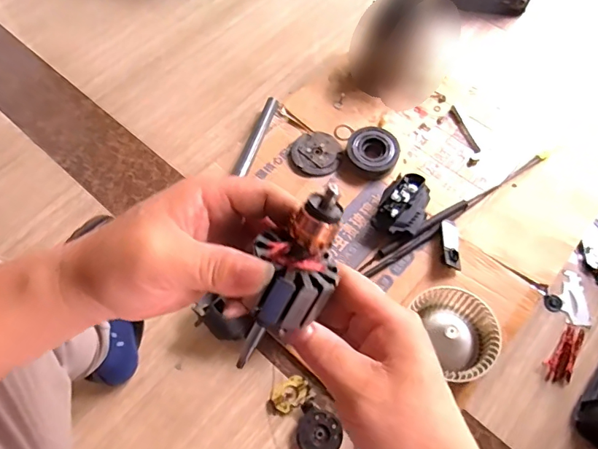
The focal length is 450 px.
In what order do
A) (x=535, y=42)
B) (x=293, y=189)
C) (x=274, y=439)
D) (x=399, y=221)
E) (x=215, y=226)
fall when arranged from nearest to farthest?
1. (x=215, y=226)
2. (x=274, y=439)
3. (x=399, y=221)
4. (x=293, y=189)
5. (x=535, y=42)

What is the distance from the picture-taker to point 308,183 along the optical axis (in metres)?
0.915

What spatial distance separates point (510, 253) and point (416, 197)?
0.198 meters

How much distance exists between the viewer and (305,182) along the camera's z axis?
3.002 feet

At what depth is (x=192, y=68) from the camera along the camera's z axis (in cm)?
106.8

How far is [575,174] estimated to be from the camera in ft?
2.941

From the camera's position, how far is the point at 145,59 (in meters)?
1.090

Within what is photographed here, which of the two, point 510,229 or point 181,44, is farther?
point 181,44

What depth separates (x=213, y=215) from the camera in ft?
0.815

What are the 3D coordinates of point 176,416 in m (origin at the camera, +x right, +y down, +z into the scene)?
(-0.197, 0.307, 0.728)

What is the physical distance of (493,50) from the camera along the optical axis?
108.8 centimetres

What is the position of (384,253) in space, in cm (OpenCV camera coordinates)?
(15.7, 5.3, 83.1)

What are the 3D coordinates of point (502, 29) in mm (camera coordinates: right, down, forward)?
(503, -483, 1127)

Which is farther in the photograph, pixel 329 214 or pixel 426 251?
pixel 426 251

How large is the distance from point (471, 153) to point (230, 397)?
661mm

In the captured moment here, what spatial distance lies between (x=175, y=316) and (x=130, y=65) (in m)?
0.642

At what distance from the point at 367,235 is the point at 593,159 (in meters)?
0.489

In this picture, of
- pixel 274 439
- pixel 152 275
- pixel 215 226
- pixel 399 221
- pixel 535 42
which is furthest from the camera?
pixel 535 42

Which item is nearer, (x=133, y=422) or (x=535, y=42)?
(x=133, y=422)

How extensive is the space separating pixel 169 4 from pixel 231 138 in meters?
0.492

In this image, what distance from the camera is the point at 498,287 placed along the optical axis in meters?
0.802

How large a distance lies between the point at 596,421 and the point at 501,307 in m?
0.206

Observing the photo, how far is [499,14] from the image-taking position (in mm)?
1126
